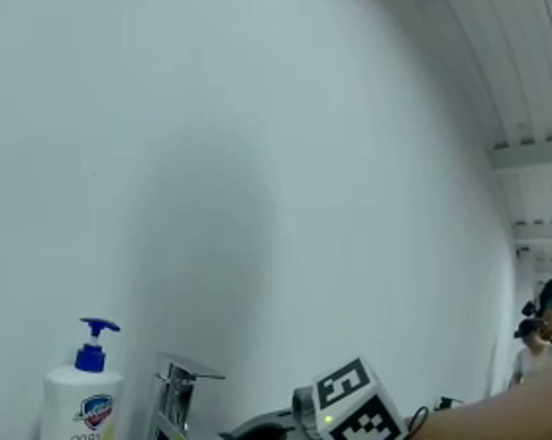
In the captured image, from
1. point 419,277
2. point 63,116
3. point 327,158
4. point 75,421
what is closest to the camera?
point 75,421

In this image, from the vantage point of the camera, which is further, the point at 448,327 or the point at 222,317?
the point at 448,327

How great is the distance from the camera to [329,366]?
0.597m

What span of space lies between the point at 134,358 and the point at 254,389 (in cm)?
22.8

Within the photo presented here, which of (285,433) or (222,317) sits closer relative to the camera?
(285,433)

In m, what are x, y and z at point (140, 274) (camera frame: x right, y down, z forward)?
(-0.175, 0.065, 0.353)

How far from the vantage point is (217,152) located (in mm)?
478

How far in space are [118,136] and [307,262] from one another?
39.9 cm

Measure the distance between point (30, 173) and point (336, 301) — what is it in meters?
0.600

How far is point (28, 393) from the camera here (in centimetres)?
22.1

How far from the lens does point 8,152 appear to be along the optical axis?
266mm

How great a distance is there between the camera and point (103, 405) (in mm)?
219

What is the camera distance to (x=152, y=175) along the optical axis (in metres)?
0.392

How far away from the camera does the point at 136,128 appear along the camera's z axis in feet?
1.272

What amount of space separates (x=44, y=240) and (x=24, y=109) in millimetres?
169

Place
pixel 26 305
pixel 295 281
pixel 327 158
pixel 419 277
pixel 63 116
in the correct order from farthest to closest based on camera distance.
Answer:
pixel 419 277
pixel 327 158
pixel 295 281
pixel 63 116
pixel 26 305

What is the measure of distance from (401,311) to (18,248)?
3.117 ft

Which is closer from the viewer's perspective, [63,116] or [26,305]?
[26,305]

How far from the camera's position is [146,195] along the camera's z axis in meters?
0.380

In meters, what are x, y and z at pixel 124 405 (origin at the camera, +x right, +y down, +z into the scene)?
(-0.191, 0.236, 0.298)

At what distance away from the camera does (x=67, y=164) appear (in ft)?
1.028

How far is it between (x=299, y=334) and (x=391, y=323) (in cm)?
41.1

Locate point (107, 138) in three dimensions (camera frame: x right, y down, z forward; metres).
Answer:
(-0.213, -0.117, 0.356)
